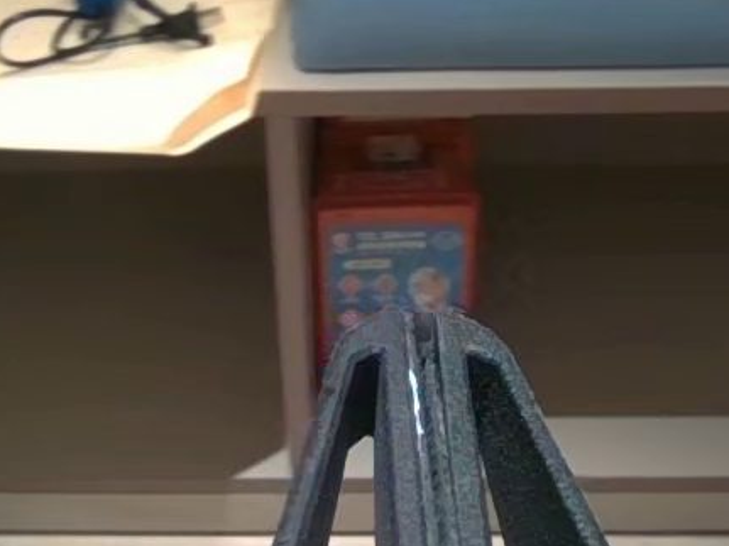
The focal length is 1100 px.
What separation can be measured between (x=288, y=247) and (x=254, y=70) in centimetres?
12.7

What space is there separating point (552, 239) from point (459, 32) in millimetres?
501

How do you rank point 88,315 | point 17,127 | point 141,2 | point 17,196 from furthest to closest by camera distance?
point 17,196
point 88,315
point 141,2
point 17,127

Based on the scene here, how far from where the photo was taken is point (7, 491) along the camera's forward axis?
90.6cm

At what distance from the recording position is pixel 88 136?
2.141ft

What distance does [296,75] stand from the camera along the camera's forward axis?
72.1 centimetres

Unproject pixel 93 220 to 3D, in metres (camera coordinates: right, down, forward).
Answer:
(-0.293, -0.056, 1.200)

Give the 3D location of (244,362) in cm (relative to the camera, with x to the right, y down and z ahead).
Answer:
(-11.1, 8.3, 101.9)

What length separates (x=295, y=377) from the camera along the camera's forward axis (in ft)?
2.759

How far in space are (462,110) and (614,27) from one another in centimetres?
10.5

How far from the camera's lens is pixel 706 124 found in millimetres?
1264

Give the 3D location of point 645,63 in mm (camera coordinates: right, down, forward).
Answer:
(177, -131, 722)

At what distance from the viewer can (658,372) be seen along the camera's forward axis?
1014mm

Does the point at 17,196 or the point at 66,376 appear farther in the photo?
the point at 17,196

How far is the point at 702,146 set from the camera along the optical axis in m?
1.276

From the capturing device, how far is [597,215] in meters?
1.209

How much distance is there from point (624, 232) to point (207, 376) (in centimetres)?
47.5

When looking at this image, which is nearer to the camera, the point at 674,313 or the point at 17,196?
the point at 674,313

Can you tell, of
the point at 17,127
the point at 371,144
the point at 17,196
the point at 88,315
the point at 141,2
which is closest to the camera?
the point at 17,127

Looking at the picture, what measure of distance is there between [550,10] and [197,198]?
24.00 inches

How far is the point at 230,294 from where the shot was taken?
1.099 metres

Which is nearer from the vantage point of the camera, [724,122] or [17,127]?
[17,127]

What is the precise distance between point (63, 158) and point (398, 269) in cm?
54.9
